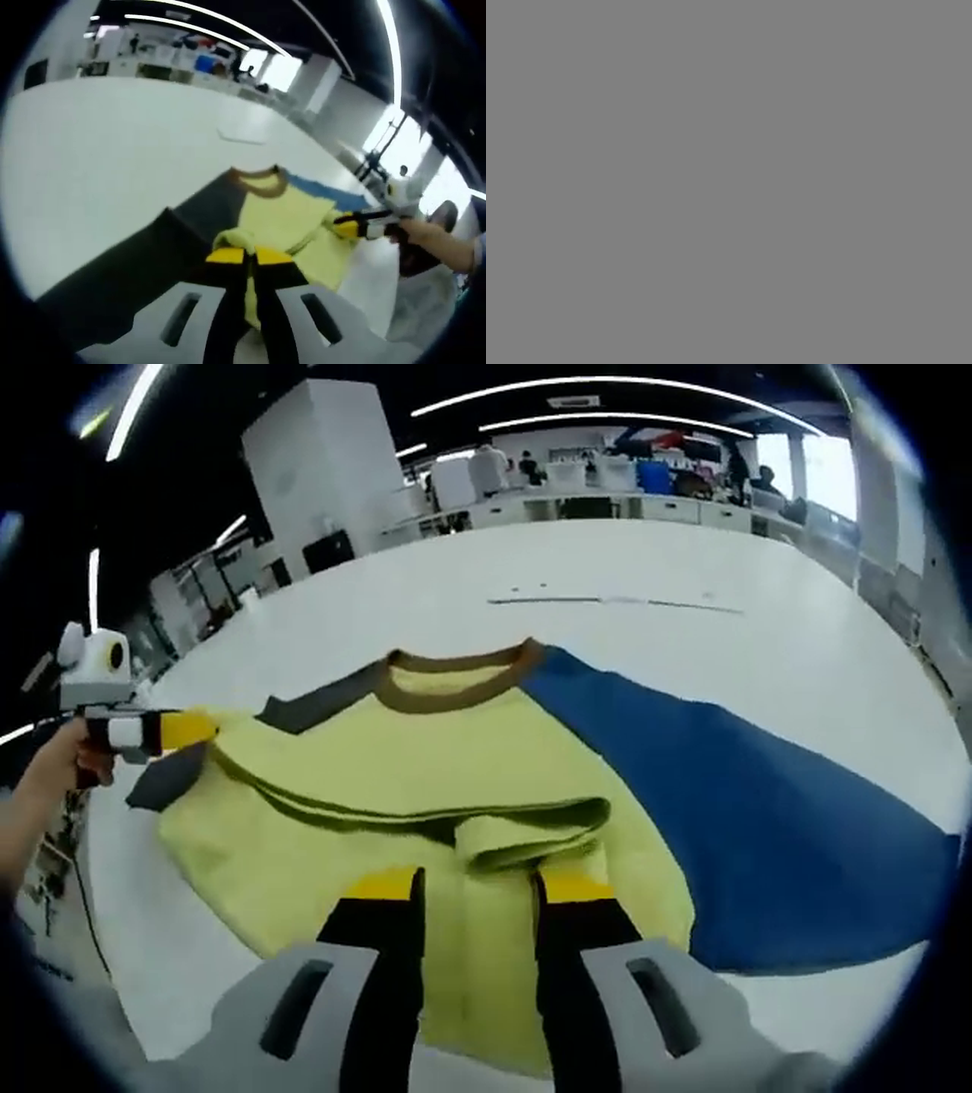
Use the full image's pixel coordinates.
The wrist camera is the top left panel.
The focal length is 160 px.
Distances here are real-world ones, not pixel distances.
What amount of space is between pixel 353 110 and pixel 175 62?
15.232 ft

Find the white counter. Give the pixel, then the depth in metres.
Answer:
(113, 167), 0.165 metres

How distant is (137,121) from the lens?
0.893 feet

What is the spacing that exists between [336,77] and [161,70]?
438.7cm

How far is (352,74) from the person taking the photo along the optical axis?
323.3cm

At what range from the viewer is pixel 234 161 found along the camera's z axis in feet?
1.036

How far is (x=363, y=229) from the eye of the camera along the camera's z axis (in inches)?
8.75

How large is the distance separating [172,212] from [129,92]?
492 mm

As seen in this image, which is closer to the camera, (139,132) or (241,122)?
(139,132)

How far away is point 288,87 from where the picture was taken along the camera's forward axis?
4.545m

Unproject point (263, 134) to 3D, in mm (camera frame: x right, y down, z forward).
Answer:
(49, -143, 531)

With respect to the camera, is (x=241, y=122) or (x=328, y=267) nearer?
(x=328, y=267)

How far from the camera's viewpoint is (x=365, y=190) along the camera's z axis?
2.250 feet

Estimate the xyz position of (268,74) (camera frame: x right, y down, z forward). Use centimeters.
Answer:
(74.7, -379.4, 499.3)

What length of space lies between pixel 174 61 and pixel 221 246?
2.332 metres

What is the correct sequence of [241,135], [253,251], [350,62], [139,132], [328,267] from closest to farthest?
[253,251]
[328,267]
[139,132]
[241,135]
[350,62]

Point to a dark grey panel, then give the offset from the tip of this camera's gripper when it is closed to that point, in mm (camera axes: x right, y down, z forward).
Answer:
(136, 265), offset (-95, 26, -24)

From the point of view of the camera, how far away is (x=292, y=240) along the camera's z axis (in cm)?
20.0

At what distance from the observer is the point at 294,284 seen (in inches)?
2.50

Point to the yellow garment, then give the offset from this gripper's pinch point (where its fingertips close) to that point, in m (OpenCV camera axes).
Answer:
(285, 216), offset (0.059, 0.009, 0.118)
